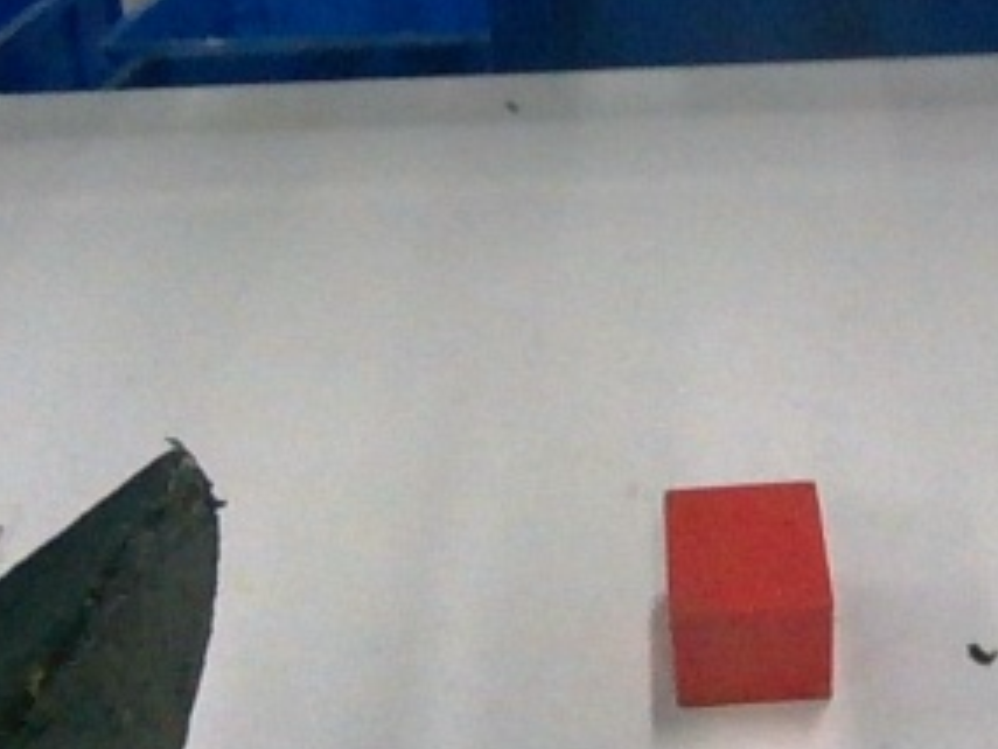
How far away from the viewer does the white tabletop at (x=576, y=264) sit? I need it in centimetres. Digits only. 45.7
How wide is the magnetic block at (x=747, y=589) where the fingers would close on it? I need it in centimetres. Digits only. 3.6
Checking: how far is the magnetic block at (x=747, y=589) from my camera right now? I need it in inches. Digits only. 11.8
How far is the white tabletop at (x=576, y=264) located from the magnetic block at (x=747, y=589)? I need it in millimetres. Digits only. 175
